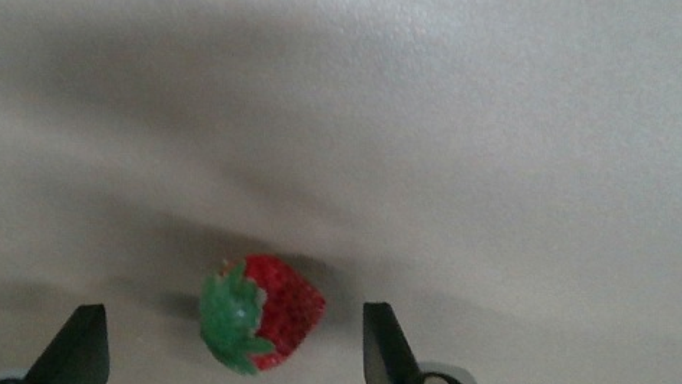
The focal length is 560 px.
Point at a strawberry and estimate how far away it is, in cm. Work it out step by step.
Position in the image: (258, 308)
Opposite edges: (215, 357), (289, 267)
Apparent span = √((289 − 215)² + (357 − 267)²) = 117 px
Real span ≈ 3.1 cm
Depth = focal length × real span ÷ apparent span = 560 × 3.1 ÷ 117 = 14.8 cm
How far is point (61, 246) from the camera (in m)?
0.168
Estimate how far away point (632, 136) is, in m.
0.168
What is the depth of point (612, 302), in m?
0.179
